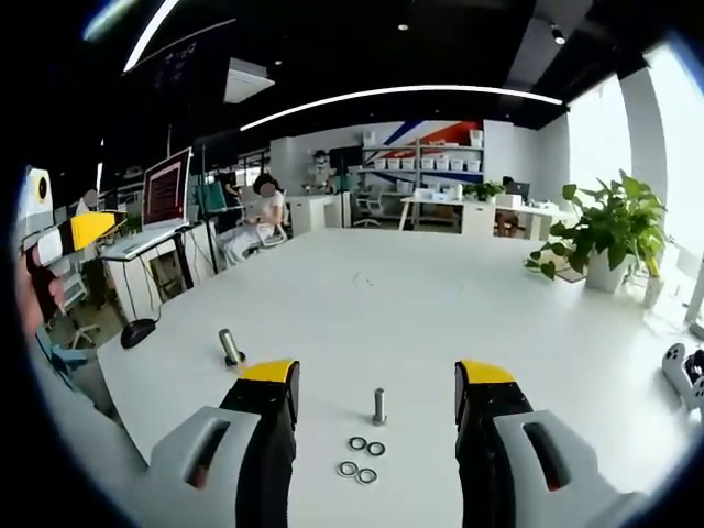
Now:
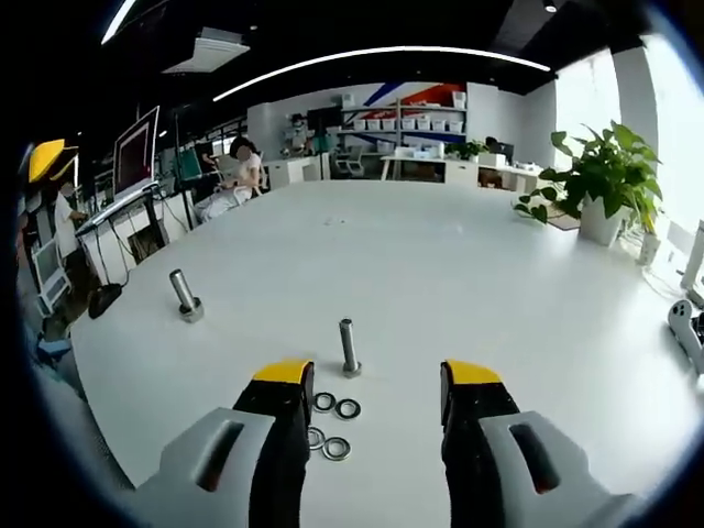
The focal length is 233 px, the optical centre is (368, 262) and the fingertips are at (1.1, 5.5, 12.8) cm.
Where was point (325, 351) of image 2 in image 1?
[358, 407]
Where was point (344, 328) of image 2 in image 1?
[378, 394]
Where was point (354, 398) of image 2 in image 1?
[381, 441]
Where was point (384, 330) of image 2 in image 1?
[405, 389]
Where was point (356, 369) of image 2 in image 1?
[383, 420]
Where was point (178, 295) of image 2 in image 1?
[225, 349]
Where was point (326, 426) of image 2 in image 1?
[359, 460]
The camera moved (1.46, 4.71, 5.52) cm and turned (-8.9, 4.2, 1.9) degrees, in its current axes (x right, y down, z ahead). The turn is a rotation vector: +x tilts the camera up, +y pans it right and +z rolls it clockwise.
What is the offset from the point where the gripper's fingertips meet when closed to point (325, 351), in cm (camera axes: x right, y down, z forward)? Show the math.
Same point in image 1: (358, 407)
Lens distortion: too large to triangulate
Depth by eye ≈ 20.3 cm
Right of the camera ≈ -4.1 cm
Down from the camera ≈ 8.3 cm
From the fingertips = (right, down, depth) - fingertips = (-4.1, 8.3, 20.3) - (1.1, 5.5, 12.8) = (-5.2, 2.8, 7.5) cm
Would closing now pinch that exact spot? no
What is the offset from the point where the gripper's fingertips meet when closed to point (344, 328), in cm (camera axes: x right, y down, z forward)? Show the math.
Same point in image 1: (378, 394)
Lens distortion: too large to triangulate
Depth by eye ≈ 15.1 cm
Right of the camera = (x - centre x) * depth / focal length = (344 - 368) * 15.1 / 233 = -1.6 cm
Down from the camera = (y - centre y) * depth / focal length = (328 - 262) * 15.1 / 233 = 4.3 cm
From the fingertips = (right, down, depth) - fingertips = (-1.6, 4.3, 15.1) - (1.1, 5.5, 12.8) = (-2.7, -1.2, 2.3) cm
Would closing now pinch that exact spot? no
